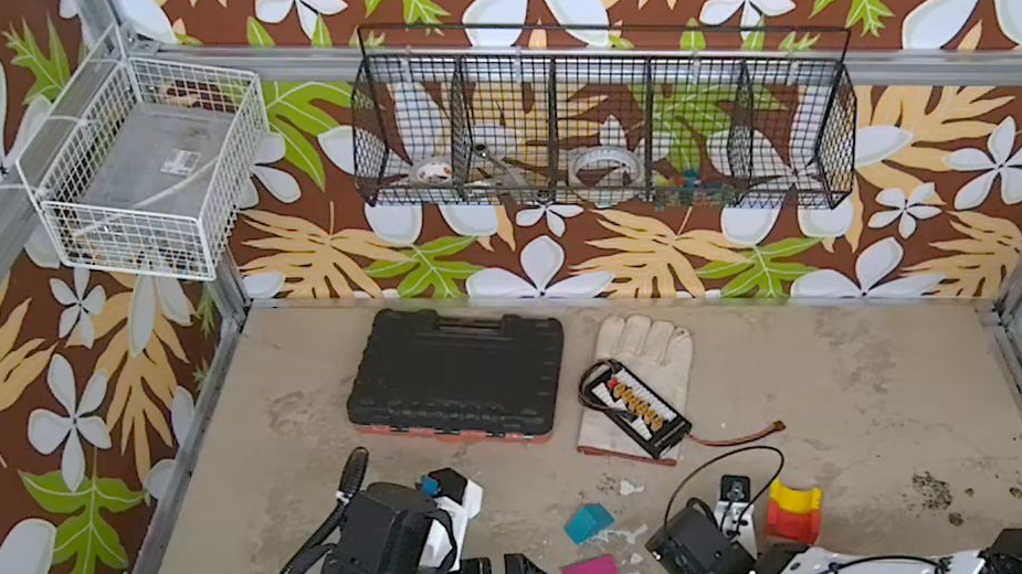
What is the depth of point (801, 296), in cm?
126.5
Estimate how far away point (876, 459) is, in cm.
105.9
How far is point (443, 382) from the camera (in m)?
1.078
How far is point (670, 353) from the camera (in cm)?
115.2
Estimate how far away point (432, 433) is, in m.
1.042
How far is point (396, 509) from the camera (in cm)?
60.0
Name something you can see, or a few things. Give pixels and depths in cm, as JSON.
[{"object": "red black cable with plug", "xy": [779, 425], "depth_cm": 108.4}, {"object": "magenta wood block", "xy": [599, 572], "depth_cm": 96.2}, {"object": "black plastic tool case", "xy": [419, 372], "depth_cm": 109.4}, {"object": "white work glove", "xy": [657, 351], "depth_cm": 115.3}, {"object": "teal wood block", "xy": [582, 525], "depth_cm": 97.7}]
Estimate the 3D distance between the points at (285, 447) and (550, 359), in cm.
37.3
